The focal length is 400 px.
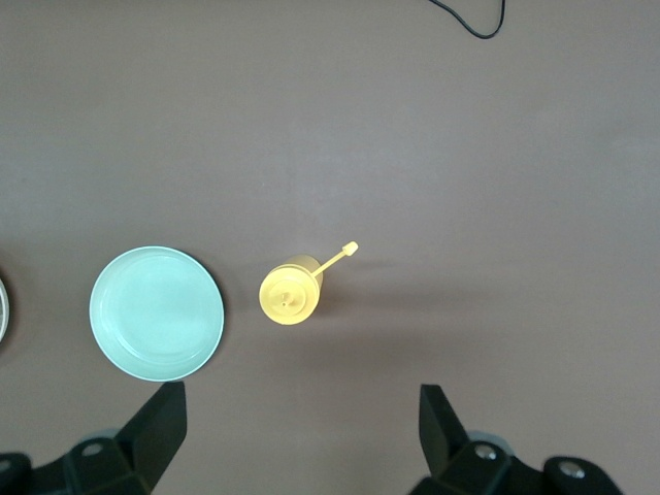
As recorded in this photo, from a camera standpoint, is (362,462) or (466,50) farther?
(362,462)

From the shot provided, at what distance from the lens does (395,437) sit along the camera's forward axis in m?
0.596

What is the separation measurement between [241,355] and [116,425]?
0.232m

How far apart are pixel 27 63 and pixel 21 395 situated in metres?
0.505

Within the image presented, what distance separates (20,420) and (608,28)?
3.424 feet

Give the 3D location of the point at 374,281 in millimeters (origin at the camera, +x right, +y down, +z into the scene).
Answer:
(61, 46, 580)

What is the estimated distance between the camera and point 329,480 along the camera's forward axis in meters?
0.606

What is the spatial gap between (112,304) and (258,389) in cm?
25.0

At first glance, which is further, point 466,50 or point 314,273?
point 466,50

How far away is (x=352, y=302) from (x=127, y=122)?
1.387ft

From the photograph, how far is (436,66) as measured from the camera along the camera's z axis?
21.87 inches

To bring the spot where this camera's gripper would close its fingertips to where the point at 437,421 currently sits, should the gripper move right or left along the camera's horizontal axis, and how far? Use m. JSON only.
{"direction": "right", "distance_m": 0.043}

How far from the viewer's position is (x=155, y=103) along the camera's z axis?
57.8 cm

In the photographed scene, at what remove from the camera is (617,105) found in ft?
1.799

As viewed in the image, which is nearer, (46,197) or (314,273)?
(314,273)

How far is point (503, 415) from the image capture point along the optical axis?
1.923ft

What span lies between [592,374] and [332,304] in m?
0.392

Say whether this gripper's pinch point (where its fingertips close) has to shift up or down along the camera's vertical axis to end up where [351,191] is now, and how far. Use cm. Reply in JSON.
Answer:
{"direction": "up", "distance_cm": 14.3}

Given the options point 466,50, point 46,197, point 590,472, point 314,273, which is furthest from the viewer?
point 46,197

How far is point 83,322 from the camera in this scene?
0.606 m

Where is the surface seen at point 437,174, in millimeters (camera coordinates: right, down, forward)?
(149, -105, 566)

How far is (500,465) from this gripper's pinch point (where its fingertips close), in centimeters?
8.4

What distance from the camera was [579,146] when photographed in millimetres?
554

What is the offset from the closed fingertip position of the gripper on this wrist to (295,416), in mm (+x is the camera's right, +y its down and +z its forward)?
(-45, 193, 437)

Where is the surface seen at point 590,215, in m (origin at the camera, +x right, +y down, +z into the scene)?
(0.365, -0.048, 0.560)

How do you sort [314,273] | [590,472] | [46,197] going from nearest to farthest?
[590,472] < [314,273] < [46,197]

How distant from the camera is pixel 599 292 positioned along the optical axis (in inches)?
22.33
